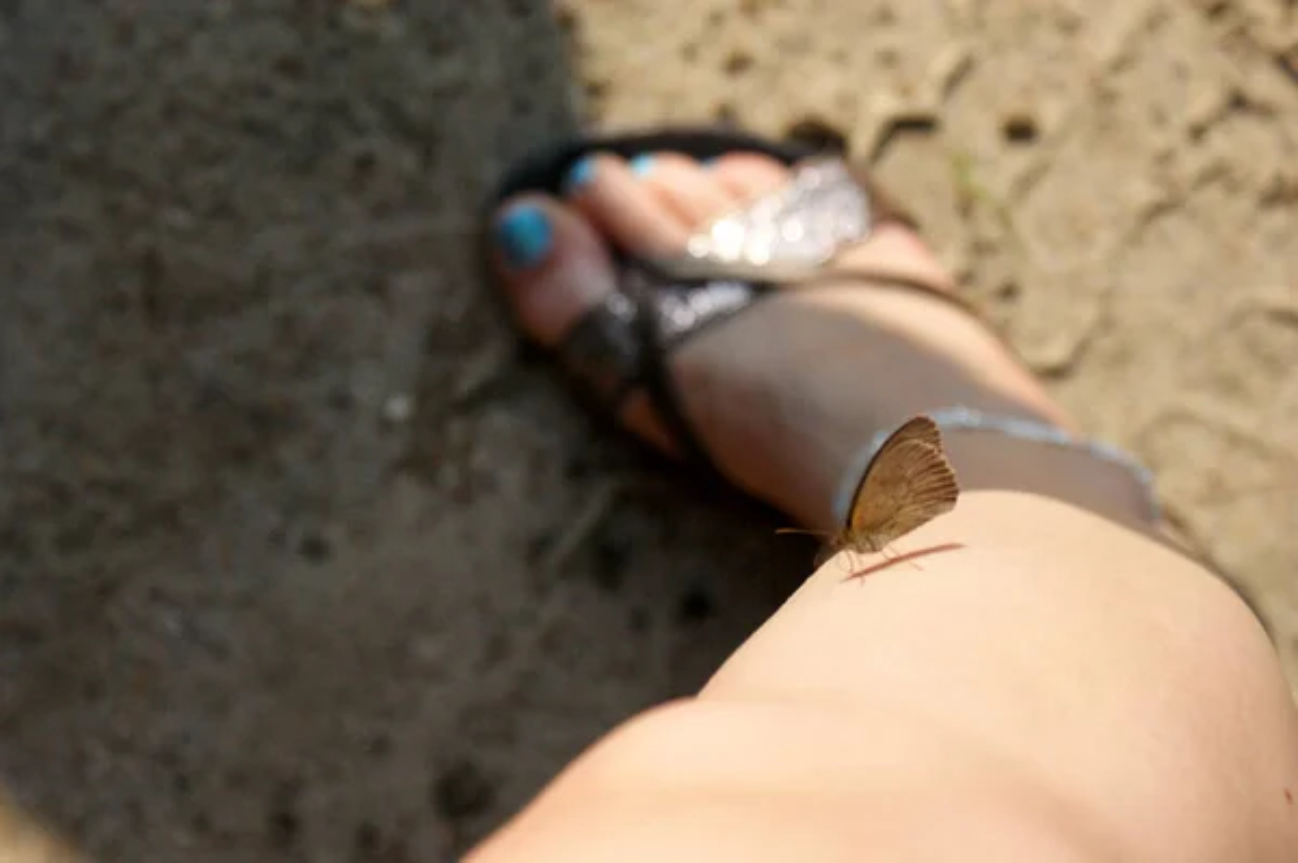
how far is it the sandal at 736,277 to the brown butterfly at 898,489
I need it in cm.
about 16.2 cm
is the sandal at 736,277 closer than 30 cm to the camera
no
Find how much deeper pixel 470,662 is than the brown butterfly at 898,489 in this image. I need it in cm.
about 12.6 cm
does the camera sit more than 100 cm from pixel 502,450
no
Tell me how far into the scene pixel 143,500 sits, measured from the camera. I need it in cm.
about 42.4 cm
